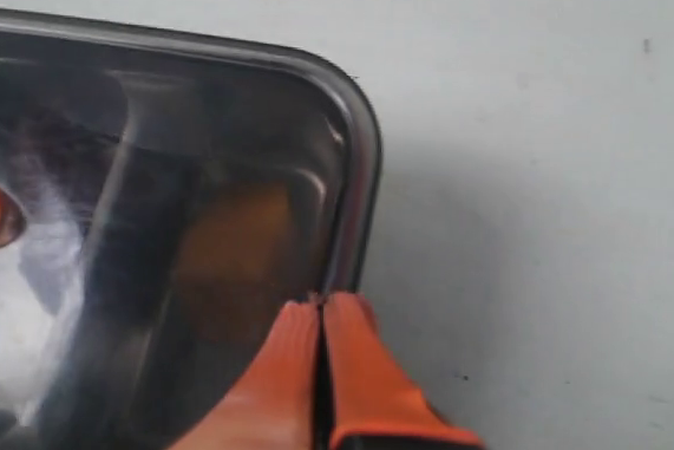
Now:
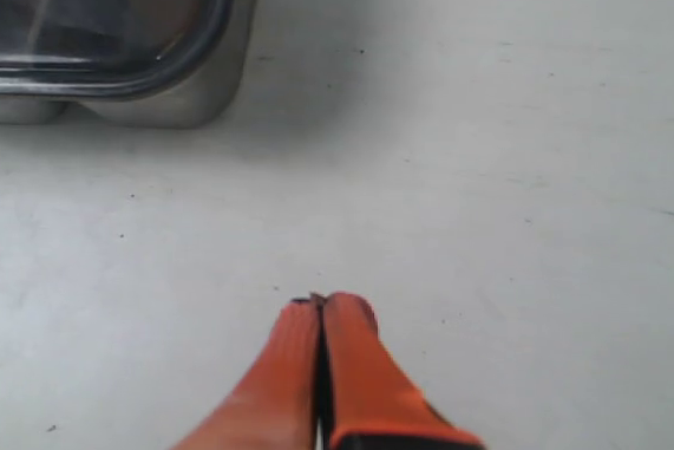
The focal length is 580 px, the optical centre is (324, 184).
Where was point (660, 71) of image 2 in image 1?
out of view
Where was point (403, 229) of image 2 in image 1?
out of view
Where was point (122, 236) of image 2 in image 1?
out of view
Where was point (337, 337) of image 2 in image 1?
on the gripper
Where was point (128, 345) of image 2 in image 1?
out of view
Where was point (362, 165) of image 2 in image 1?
out of view
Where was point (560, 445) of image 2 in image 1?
out of view
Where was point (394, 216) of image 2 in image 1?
out of view
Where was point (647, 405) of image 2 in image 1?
out of view
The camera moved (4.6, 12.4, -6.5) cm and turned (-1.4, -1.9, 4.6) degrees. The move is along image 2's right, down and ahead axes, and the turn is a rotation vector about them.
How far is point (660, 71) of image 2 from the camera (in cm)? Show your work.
In image 1: out of view, so can't triangulate
Depth ≈ 26.7 cm
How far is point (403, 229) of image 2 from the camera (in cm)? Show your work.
In image 1: out of view, so can't triangulate
Depth ≈ 25.8 cm
